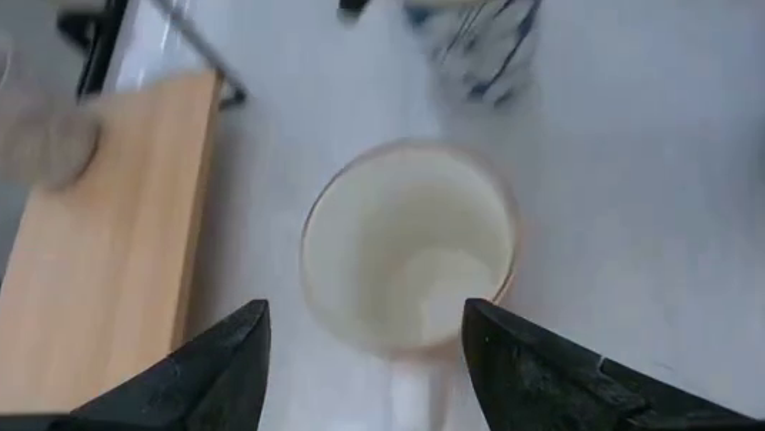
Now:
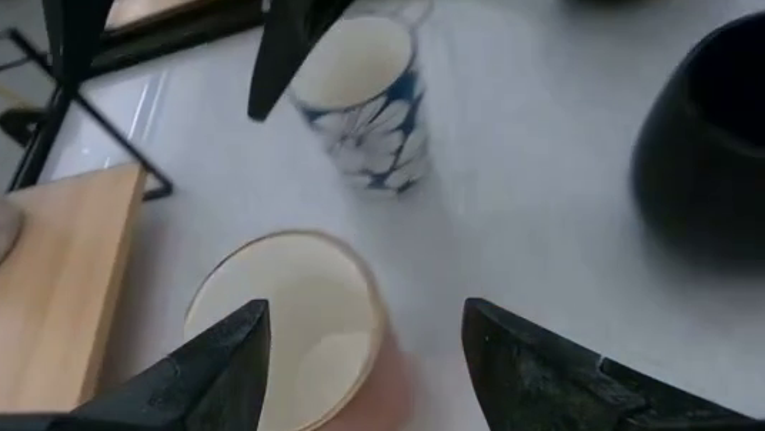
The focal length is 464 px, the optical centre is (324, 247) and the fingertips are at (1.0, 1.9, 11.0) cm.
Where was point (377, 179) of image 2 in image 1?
[478, 89]
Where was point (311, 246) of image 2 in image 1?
[438, 160]
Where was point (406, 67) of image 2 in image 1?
out of view
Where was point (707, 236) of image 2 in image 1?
out of view
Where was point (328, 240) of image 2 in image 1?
[458, 155]
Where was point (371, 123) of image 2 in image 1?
[488, 25]
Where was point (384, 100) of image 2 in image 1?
out of view
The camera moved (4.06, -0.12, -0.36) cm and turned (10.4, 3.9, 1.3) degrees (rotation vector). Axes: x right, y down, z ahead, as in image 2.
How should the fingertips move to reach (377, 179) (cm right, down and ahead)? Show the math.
Same point in image 1: (478, 89)
Lens distortion: small
With the camera's turn undone = (478, 89) rotated by (-10.4, -3.9, -1.3) degrees = (435, 178)
Parallax in x = 435 - 377 = 58 px
Pixels from centre = 435 - 324 = 111 px
Depth = (focal length * move right - pixels from centre * move ahead) / parallax = (464 * 4.06 - 111 * (-0.36)) / 58 = (1883.84 - (-39.96)) / 58 = 1923.8 / 58 = 33.2 cm
Right of the camera = (x - centre x) * depth / focal length = (377 - 324) * 33.2 / 464 = 3.8 cm
Down from the camera = (y - centre y) * depth / focal length = (179 - 247) * 33.2 / 464 = -4.9 cm
From the fingertips = (right, down, depth) - fingertips = (3.8, -4.9, 33.2) - (1.0, 1.9, 11.0) = (2.8, -6.8, 22.2) cm
Would the fingertips close on that exact spot? no
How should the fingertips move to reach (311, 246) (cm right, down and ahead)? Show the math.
Same point in image 1: (438, 160)
Lens distortion: small
With the camera's turn undone = (438, 160) rotated by (-10.4, -3.9, -1.3) degrees = (402, 244)
Parallax in x = 402 - 311 = 91 px
Pixels from centre = 402 - 324 = 78 px
Depth = (focal length * move right - pixels from centre * move ahead) / parallax = (464 * 4.06 - 78 * (-0.36)) / 91 = (1883.84 - (-28.08)) / 91 = 1911.92 / 91 = 21.0 cm
Right of the camera = (x - centre x) * depth / focal length = (311 - 324) * 21.0 / 464 = -0.6 cm
Down from the camera = (y - centre y) * depth / focal length = (246 - 247) * 21.0 / 464 = 0.0 cm
From the fingertips = (right, down, depth) - fingertips = (-0.6, 0.0, 21.0) - (1.0, 1.9, 11.0) = (-1.6, -1.9, 10.0) cm
Would the fingertips close on that exact spot? no
